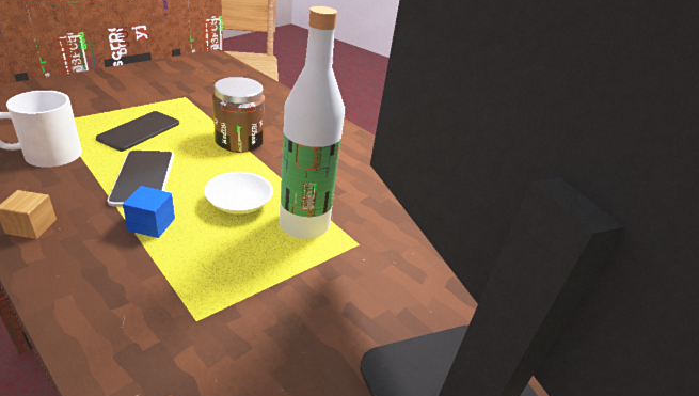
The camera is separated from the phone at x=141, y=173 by 733 mm.
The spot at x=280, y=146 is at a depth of 874 mm.
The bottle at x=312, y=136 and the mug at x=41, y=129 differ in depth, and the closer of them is the bottle.
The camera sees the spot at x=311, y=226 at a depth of 656 mm.
